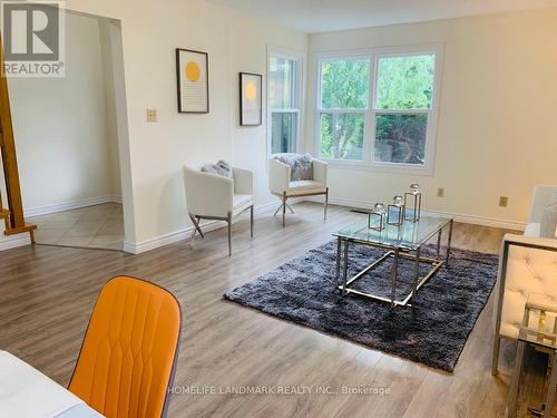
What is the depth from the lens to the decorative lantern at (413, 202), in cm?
363.1
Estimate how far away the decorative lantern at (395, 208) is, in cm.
348.1
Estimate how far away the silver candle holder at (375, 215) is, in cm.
332.4
